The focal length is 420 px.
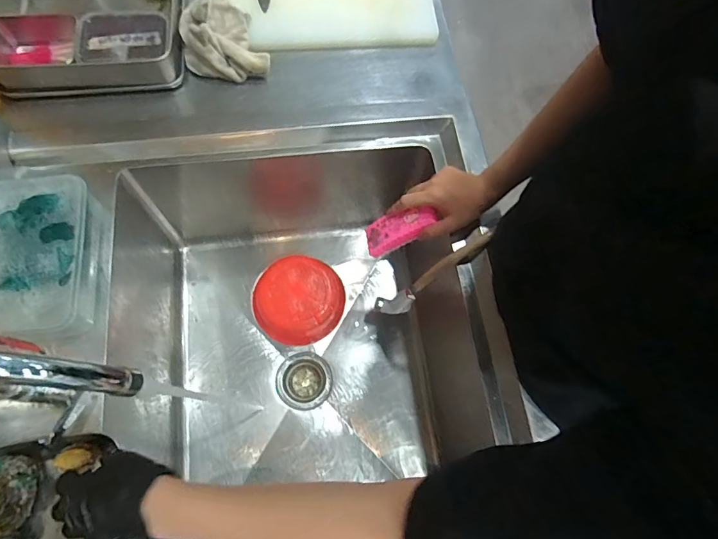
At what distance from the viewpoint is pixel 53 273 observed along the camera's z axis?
20.72 inches

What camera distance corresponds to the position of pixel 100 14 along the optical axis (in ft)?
2.230

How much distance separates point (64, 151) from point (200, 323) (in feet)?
1.290

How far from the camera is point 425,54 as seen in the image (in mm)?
775

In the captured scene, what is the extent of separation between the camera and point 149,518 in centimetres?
36.5

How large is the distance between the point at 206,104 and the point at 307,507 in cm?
63.6

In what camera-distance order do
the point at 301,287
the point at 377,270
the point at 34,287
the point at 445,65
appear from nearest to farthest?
the point at 34,287 < the point at 445,65 < the point at 301,287 < the point at 377,270

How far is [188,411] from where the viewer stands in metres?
0.825

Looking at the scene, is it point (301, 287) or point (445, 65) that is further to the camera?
point (301, 287)

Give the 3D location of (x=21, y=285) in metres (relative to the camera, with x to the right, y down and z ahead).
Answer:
(-0.421, 0.020, 0.517)

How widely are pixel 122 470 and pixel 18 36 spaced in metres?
0.722

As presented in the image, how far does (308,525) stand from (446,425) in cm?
49.5

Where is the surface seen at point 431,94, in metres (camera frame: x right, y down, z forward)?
(0.125, -0.301, 0.738)

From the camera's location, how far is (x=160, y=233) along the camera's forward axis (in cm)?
92.7

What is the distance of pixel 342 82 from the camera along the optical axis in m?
0.741

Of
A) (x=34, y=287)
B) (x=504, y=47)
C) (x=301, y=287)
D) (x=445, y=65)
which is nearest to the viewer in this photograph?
(x=34, y=287)

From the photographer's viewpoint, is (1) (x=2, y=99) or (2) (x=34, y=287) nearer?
(2) (x=34, y=287)

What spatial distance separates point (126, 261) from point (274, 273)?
322mm

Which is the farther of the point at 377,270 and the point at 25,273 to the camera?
the point at 377,270

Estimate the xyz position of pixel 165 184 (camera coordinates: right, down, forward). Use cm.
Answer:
(-33.7, -14.8, 73.0)

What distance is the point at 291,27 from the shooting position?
29.90 inches

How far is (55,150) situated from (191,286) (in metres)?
0.357

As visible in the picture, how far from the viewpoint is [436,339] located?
2.916 feet
